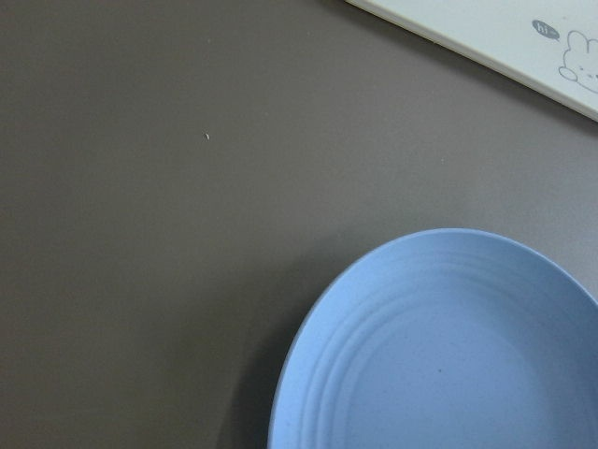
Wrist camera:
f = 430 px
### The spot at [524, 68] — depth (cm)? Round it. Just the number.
35

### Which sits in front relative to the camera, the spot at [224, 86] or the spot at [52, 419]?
spot at [52, 419]

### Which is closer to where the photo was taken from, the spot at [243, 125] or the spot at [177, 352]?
spot at [177, 352]

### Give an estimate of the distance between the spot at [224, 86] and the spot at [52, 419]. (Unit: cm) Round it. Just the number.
20

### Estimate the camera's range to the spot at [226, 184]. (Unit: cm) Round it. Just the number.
25

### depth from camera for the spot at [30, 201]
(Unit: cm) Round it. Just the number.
21

